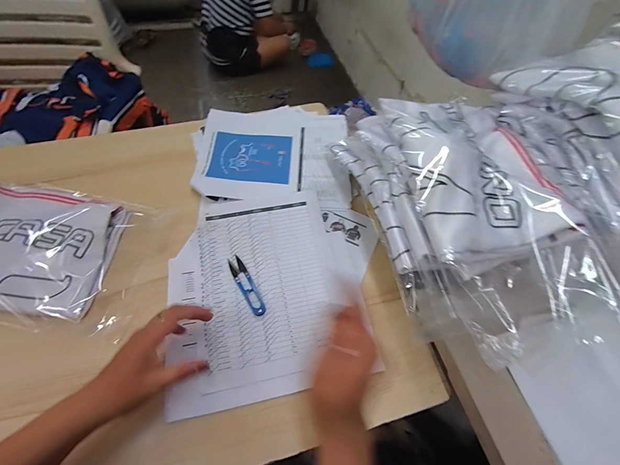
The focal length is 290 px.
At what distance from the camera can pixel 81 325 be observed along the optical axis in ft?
1.321

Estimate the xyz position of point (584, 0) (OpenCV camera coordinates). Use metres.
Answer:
(0.385, -0.325, 0.408)

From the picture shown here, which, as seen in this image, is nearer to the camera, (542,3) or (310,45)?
(542,3)

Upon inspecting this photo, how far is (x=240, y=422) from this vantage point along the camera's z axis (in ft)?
1.184

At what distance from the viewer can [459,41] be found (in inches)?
18.76

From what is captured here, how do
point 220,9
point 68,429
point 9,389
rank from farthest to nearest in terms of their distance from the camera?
point 220,9
point 9,389
point 68,429

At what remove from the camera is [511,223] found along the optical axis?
0.336 meters

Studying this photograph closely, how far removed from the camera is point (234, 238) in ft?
1.557

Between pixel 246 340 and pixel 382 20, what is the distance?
1.702 m

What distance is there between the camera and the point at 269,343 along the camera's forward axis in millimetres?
404

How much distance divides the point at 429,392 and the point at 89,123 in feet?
3.116

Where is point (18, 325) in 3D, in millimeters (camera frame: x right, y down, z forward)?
(-395, 127, 394)

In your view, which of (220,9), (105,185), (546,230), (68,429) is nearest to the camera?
(68,429)

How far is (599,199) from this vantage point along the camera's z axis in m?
0.343

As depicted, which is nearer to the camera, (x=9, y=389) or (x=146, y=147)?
(x=9, y=389)

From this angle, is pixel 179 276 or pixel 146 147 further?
pixel 146 147

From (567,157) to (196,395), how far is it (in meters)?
0.560

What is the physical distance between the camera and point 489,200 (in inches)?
13.55

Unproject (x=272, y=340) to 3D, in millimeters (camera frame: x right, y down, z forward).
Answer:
(-52, 150, 405)

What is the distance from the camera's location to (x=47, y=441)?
0.273 meters

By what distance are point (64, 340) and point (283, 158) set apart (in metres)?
0.434

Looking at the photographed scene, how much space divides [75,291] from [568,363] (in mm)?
662

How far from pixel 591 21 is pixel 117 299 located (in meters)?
1.078
